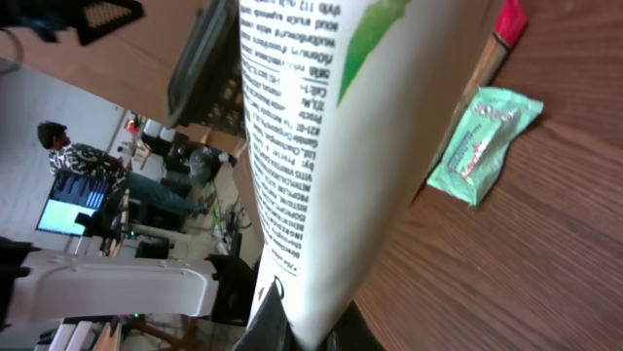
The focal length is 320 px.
Left/right direction to push the tube to the green packet: right.
toward the green packet, the camera-relative depth direction for the tube: farther
